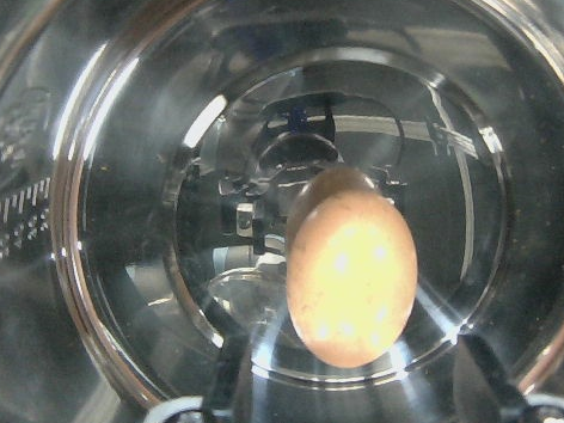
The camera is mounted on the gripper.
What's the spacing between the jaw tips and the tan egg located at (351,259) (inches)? 1.3 inches in a straight line.
